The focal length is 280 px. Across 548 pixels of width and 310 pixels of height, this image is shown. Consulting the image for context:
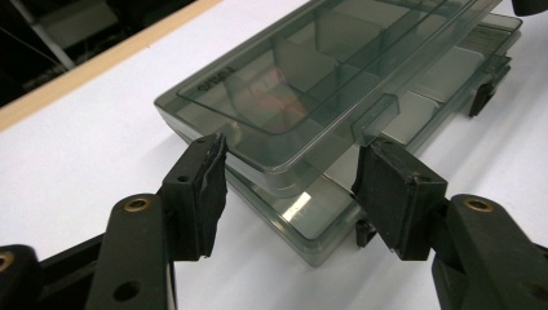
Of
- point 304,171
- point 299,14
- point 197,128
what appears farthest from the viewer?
point 299,14

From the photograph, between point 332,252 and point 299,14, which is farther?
point 299,14

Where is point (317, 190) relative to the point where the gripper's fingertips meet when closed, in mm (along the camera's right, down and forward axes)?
(16, 19, 58)

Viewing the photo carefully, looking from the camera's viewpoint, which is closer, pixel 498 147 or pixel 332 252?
pixel 332 252

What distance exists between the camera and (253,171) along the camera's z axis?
101mm

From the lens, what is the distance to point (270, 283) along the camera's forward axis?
0.142 m

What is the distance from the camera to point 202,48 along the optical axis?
0.301 m

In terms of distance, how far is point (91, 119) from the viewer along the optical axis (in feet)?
0.843

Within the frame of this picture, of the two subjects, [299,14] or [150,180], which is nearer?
[150,180]

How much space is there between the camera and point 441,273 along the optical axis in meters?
0.068

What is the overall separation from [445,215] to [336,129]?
0.143ft

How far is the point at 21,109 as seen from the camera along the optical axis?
0.330 m

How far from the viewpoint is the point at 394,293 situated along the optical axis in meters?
0.130

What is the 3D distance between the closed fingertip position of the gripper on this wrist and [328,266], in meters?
0.066

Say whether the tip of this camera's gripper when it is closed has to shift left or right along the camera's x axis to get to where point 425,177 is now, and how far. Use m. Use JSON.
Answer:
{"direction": "right", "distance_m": 0.031}

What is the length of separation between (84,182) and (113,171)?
22 millimetres

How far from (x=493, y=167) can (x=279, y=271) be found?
136mm

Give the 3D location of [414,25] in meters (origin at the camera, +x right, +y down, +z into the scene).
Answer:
(0.099, -0.092, 0.197)

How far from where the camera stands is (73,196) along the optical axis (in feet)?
0.659

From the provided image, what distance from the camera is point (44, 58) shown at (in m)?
1.504

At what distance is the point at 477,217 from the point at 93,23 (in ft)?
5.553

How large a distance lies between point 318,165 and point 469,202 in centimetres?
4.7

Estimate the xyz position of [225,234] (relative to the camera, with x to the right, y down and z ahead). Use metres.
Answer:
(-0.028, 0.046, 0.163)

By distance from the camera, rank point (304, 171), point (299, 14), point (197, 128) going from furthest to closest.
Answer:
point (299, 14) > point (197, 128) > point (304, 171)

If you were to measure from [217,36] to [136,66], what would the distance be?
0.094 m

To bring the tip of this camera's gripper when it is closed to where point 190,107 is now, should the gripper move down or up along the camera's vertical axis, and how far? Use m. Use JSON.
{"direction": "up", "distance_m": 0.031}

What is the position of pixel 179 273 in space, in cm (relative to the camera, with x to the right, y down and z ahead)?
(-5.2, 6.5, 15.3)
